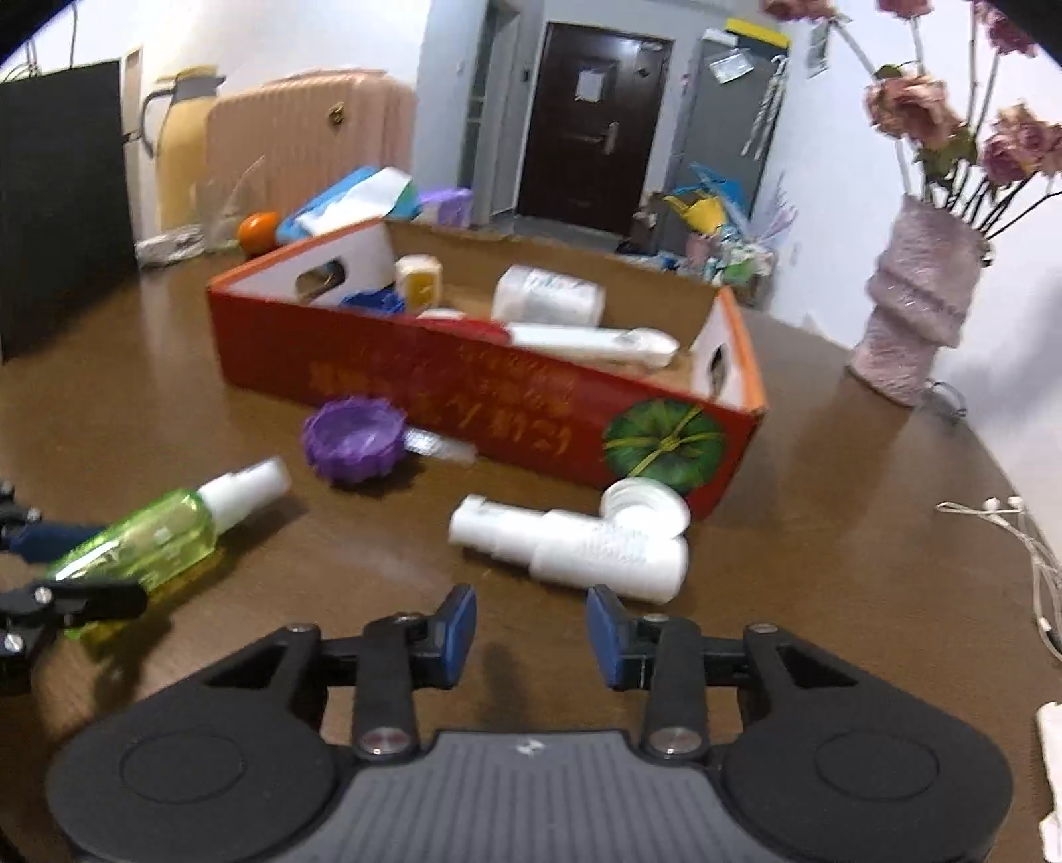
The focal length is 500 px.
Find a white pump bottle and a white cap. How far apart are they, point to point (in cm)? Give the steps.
White pump bottle: at (585, 551), depth ~ 19.3 cm
White cap: at (644, 505), depth ~ 23.3 cm
Gap across the image ~ 3.7 cm
Depth gap = 23.3 - 19.3 = 4.0 cm
Straight-line distance = sqrt(gap across the image**2 + depth gap**2) = sqrt(3.7**2 + 4.0**2) = 5.4 cm
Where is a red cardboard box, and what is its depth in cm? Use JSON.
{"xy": [464, 398], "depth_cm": 24.4}
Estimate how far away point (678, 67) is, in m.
3.146
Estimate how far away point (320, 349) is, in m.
0.247
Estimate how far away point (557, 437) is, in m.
0.244
